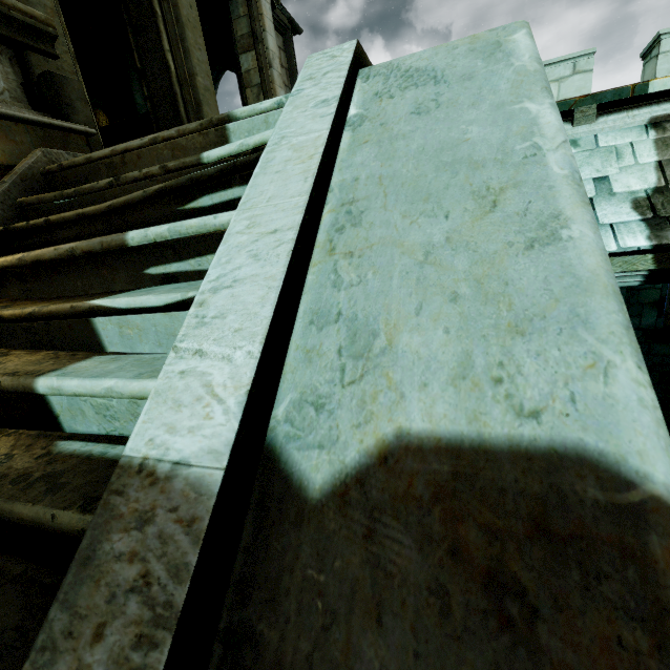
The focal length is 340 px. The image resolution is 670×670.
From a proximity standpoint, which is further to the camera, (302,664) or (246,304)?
(246,304)

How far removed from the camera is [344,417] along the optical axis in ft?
2.67

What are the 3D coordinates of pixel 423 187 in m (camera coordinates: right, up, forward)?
(0.31, 0.51, 1.17)

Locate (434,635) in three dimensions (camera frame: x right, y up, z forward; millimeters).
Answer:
(165, -502, 561)

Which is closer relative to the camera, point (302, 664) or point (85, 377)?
point (302, 664)

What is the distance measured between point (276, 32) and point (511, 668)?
12.3 m

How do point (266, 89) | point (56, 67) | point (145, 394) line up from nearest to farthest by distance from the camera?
point (145, 394) < point (56, 67) < point (266, 89)

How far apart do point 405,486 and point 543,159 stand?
3.52ft

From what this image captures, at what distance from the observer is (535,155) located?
1080 millimetres

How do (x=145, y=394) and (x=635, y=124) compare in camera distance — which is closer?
(x=145, y=394)

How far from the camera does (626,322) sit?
0.74 metres

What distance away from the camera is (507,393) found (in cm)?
73

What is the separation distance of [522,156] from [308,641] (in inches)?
55.1

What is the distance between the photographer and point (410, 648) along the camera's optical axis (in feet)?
1.85

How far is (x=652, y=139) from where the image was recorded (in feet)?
12.7

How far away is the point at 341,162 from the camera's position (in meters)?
1.41

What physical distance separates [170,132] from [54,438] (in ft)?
6.63

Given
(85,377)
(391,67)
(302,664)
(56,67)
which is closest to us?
(302,664)

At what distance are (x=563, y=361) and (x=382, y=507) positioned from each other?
1.62ft

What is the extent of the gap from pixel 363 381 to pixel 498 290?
0.42m

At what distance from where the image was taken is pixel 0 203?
2487mm

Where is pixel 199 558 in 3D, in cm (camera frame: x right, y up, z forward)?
(-25, -41, 62)

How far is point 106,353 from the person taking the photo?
4.63 ft
